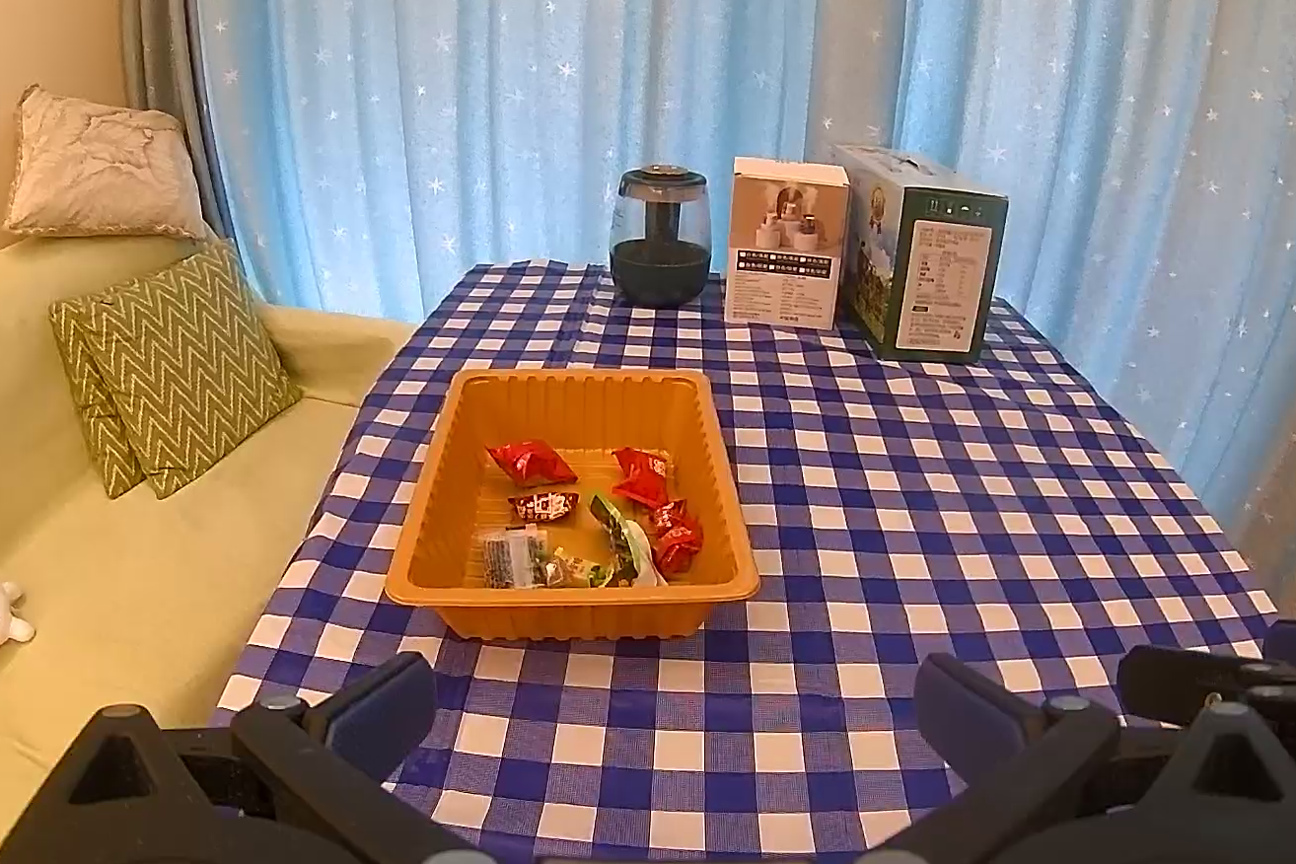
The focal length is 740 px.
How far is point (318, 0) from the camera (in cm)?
104.5
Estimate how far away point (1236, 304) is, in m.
0.907
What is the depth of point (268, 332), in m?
1.299
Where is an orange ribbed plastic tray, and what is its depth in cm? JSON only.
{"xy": [588, 414], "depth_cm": 62.3}
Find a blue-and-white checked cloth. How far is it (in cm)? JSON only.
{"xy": [982, 512], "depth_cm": 58.7}
